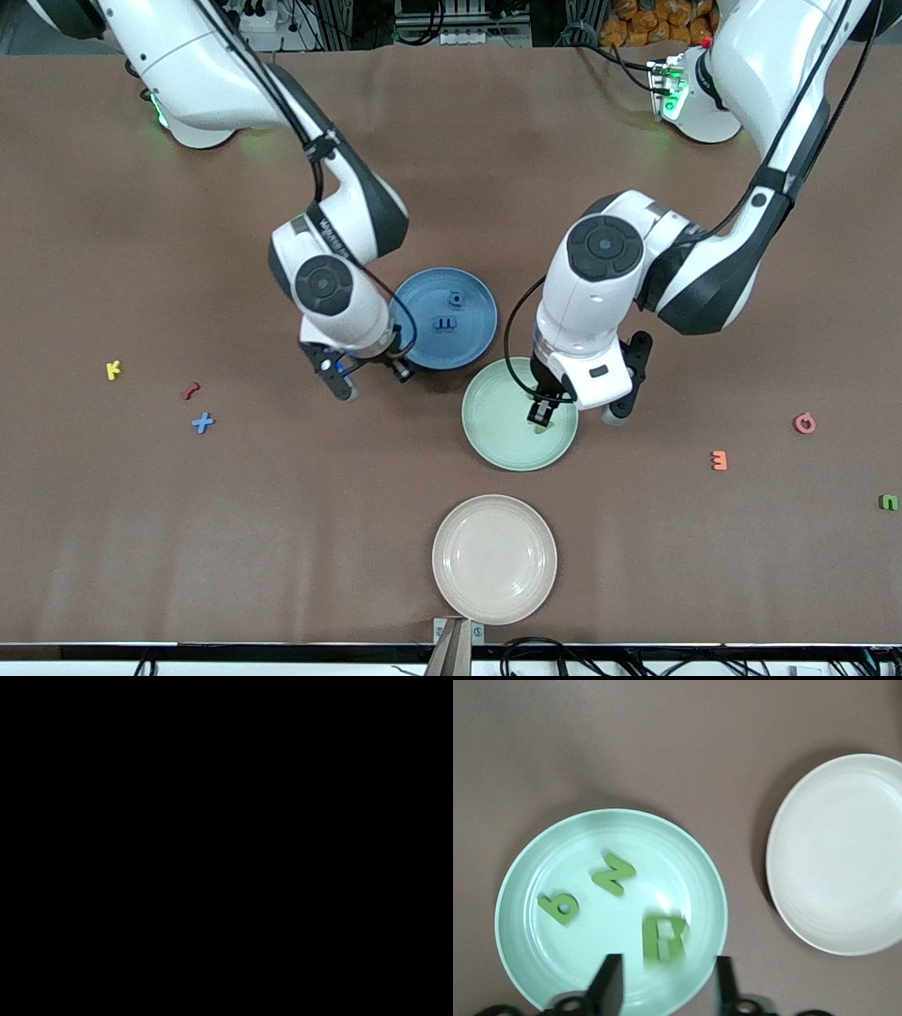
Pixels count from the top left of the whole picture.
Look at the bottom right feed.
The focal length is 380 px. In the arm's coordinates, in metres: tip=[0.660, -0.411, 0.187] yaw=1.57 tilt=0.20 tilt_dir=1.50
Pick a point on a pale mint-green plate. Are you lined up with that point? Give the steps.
Pale mint-green plate: pixel (524, 900)
Spot straight below the gripper: (641, 894)
Error right in the picture ≈ -0.098 m
Error up in the picture ≈ 0.004 m
Picture right, in the arm's axes = (cos(yaw), sin(yaw)) = (cos(1.57), sin(1.57)) = (0.001, 1.000)
Picture up, in the arm's axes = (-sin(yaw), cos(yaw)) = (-1.000, 0.001)
Move = error right * picture right + error up * picture up = -0.098 * (0.001, 1.000) + 0.004 * (-1.000, 0.001) = (-0.004, -0.098) m
New position = tip + move = (0.660, -0.411) + (-0.004, -0.098) = (0.656, -0.509) m
Distance to move = sqrt((-0.004)^2 + (-0.098)^2) = 0.098 m
Lined up (within 0.02 m)? 0.098 >= 0.02, so no
